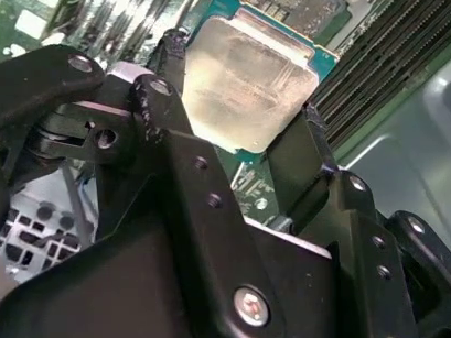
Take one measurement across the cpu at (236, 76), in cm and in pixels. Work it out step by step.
Actual size ≈ 4.3 cm
Edge pixels: (187, 46), (296, 112)
Size in the image = √((296 − 187)² + (112 − 46)²) = 127 px
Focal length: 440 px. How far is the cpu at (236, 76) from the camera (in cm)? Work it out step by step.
Depth = focal length × actual size / size in the image = 440 × 4.3 / 127 = 14.9 cm
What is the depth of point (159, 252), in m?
0.071
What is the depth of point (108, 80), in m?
0.114
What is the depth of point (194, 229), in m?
0.070
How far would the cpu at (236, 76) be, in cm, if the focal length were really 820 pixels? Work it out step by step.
Depth = focal length × actual size / size in the image = 820 × 4.3 / 127 = 27.8 cm
